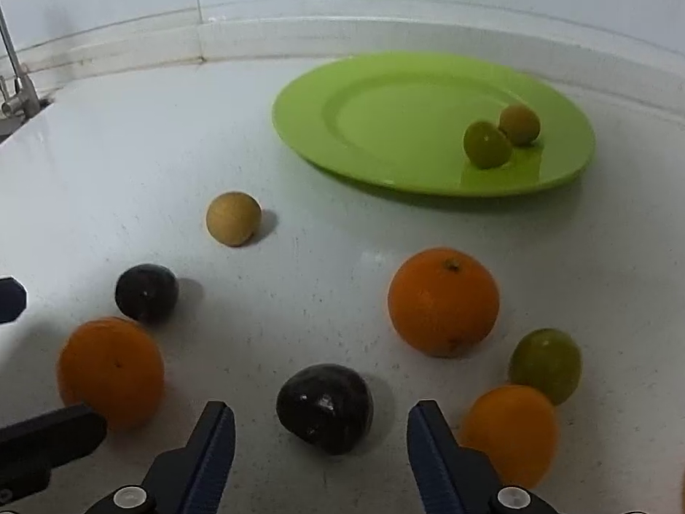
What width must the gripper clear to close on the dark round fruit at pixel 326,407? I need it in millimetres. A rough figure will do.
29 mm
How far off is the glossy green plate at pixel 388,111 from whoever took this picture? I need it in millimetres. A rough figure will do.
295 mm
